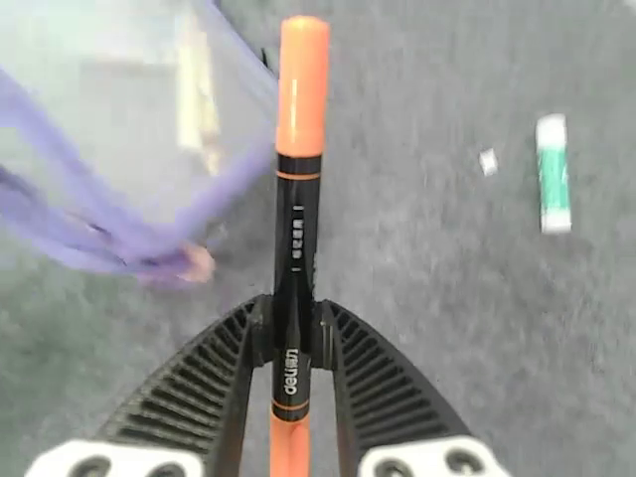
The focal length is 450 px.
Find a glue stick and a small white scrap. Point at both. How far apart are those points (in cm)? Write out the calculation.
Glue stick: pixel (554, 172), depth ≈ 32.8 cm
Small white scrap: pixel (487, 162), depth ≈ 34.3 cm
Offset in the image plane ≈ 4.4 cm
Depth offset = 34.3 - 32.8 = 1.5 cm
Total distance = sqrt(offset in the image plane^2 + depth offset^2) = sqrt(4.4^2 + 1.5^2) = 4.6 cm
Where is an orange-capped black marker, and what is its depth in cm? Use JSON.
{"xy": [299, 169], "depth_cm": 11.7}
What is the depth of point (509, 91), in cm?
35.3
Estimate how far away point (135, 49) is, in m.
0.331
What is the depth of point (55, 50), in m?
0.325
